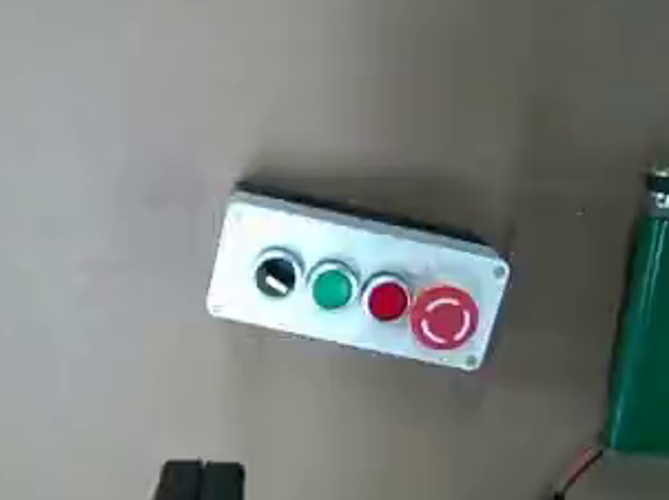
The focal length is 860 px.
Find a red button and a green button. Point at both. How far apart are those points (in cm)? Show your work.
Red button: pixel (441, 315), depth: about 48.8 cm
Green button: pixel (333, 288), depth: about 49.7 cm
Difference in the image plane: about 6.2 cm
Depth difference = 49.7 - 48.8 = 0.9 cm
Straight-line distance = sqrt(difference in the image plane^2 + depth difference^2) = sqrt(6.2^2 + 0.9^2) = 6.3 cm
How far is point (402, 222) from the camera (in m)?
0.563
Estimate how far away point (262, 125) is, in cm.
55.3
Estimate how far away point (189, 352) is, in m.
0.591
